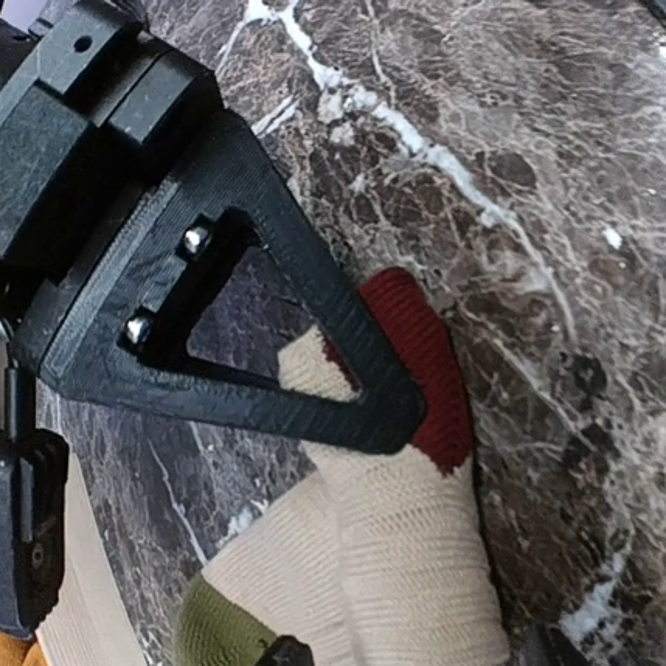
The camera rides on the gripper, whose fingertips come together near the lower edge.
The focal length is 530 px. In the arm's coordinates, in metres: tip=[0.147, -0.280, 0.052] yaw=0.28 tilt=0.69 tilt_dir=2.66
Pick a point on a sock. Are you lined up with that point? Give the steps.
Sock: at (418, 590)
Spot straight below the gripper: (468, 619)
Gap right in the image ≈ -0.010 m
Gap up in the image ≈ 0.007 m
Image right, in the arm's axes = (cos(yaw), sin(yaw)) = (cos(0.28), sin(0.28)) = (0.961, 0.276)
Image up, in the arm's axes = (-sin(yaw), cos(yaw)) = (-0.276, 0.961)
Move = gap right × image right + gap up × image up = -0.010 × (0.961, 0.276) + 0.007 × (-0.276, 0.961) = (-0.012, 0.004) m
Goal = tip + move = (0.147, -0.280) + (-0.012, 0.004) = (0.135, -0.276) m
Length of the move = √((-0.012)² + 0.004²) = 0.013 m
Lined up (within 0.02 m)? 0.013 < 0.02, so yes
